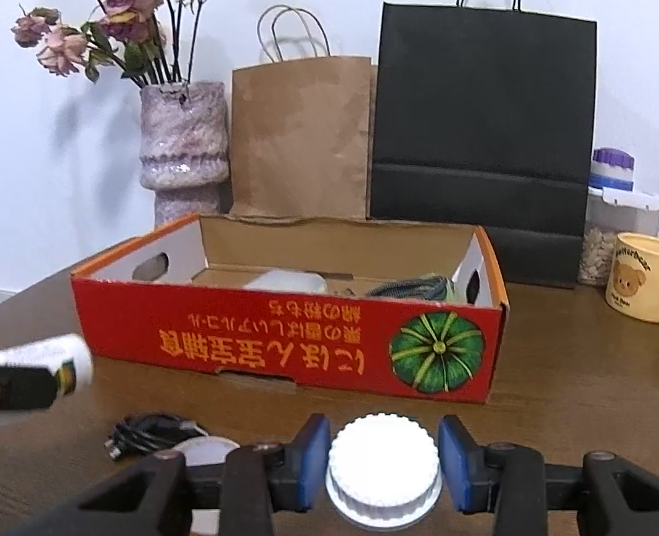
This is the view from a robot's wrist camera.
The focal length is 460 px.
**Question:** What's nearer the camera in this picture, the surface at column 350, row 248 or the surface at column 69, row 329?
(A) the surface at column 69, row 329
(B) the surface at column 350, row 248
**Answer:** A

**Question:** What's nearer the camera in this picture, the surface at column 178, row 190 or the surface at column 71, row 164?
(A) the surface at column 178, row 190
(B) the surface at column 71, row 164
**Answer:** A

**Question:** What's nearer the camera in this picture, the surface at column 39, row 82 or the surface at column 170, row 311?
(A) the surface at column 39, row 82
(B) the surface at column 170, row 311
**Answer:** B

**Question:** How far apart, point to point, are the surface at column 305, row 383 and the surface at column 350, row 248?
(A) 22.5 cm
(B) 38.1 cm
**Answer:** A

